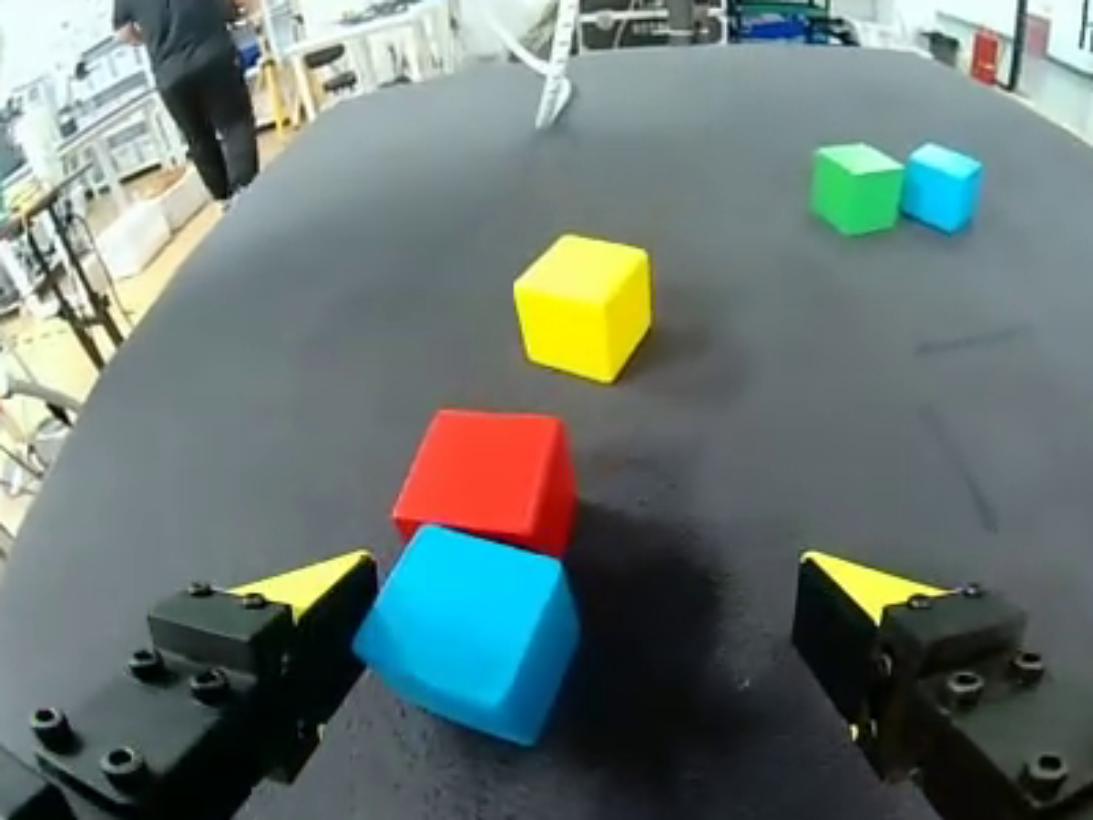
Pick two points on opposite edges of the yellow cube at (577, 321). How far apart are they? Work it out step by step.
Real size ≈ 4.0 cm
Edge pixels: (567, 371), (595, 240)
Apparent size = sqrt((595 - 567)^2 + (371 - 240)^2) = 134 px
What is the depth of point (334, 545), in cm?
13.4
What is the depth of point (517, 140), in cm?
34.5
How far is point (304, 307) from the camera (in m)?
0.222
